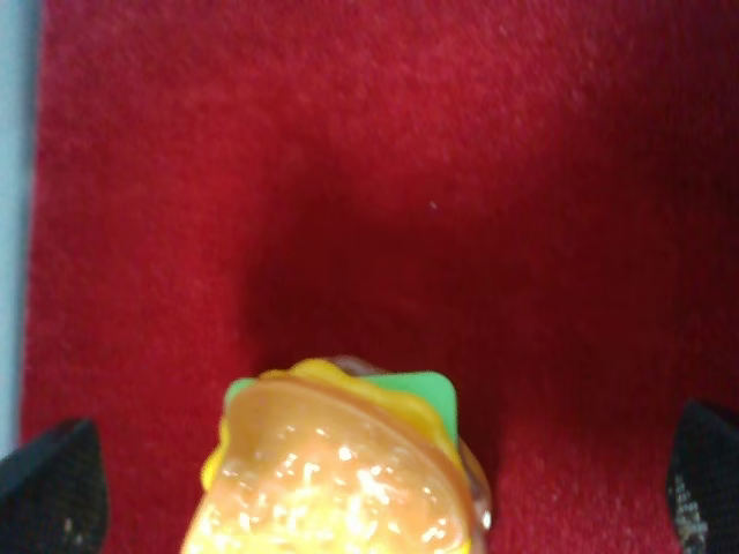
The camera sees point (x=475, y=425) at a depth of 15.1 centimetres.
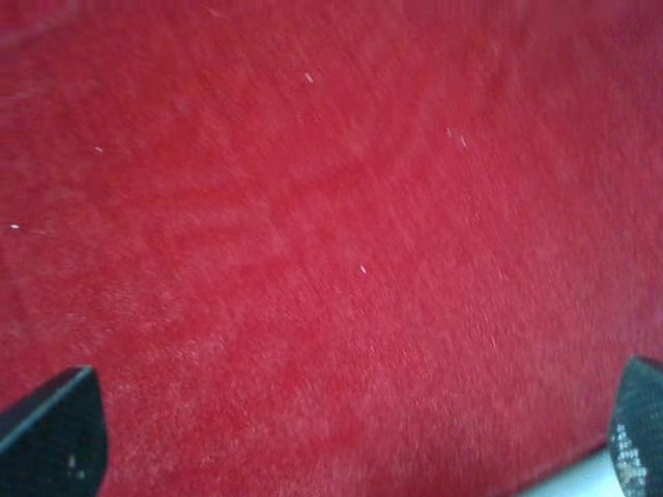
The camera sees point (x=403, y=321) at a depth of 33.1 centimetres.
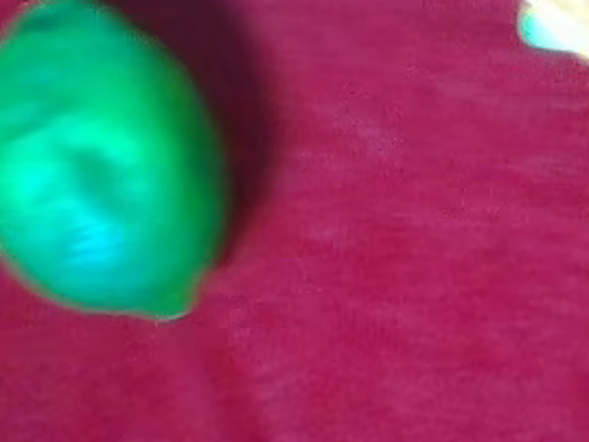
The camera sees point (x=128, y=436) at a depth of 39.4 centimetres.
